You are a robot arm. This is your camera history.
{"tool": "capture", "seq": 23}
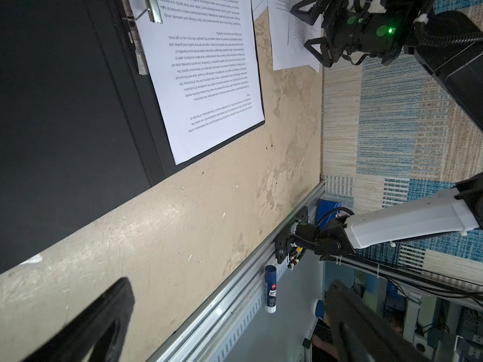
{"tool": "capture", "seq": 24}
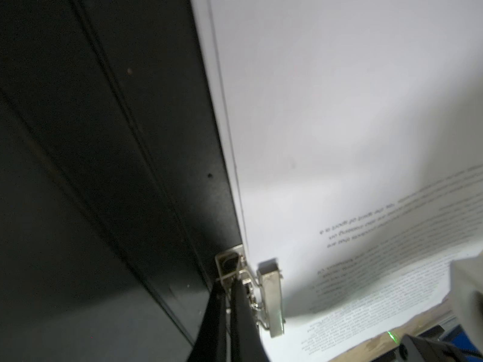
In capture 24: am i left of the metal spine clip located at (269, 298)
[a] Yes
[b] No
[a]
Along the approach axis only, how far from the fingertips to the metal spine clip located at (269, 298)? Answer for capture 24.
7 mm
